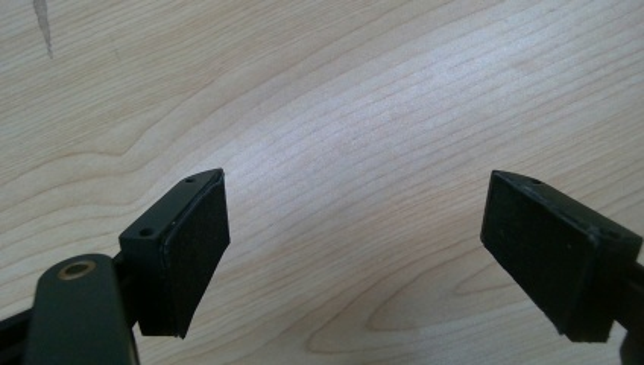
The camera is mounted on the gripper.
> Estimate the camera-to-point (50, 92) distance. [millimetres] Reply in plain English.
The estimated depth of point (50, 92) from the camera is 188 mm.
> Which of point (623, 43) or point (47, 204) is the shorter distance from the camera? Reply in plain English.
In this photo, of point (623, 43) and point (47, 204), the one closer to the camera is point (623, 43).
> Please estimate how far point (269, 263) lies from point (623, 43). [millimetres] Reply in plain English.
The segment joining point (269, 263) and point (623, 43) has a length of 190 mm.
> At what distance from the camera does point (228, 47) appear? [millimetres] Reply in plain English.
Point (228, 47) has a depth from the camera of 174 mm.
